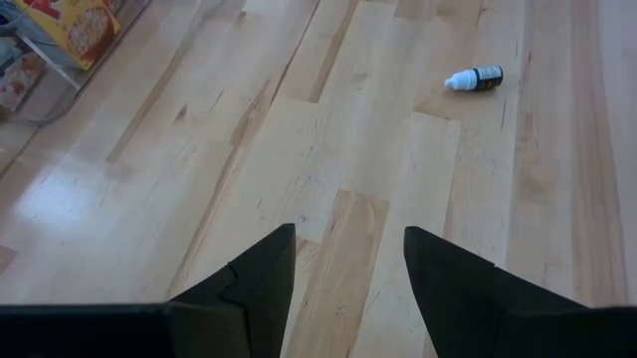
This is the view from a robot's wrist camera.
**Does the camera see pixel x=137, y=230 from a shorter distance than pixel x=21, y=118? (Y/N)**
Y

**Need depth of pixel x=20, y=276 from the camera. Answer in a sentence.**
Its depth is about 10.1 inches.

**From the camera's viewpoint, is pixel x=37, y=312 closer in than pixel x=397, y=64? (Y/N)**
Y

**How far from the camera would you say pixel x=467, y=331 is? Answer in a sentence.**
Pixel x=467, y=331 sits about 2.7 inches away.

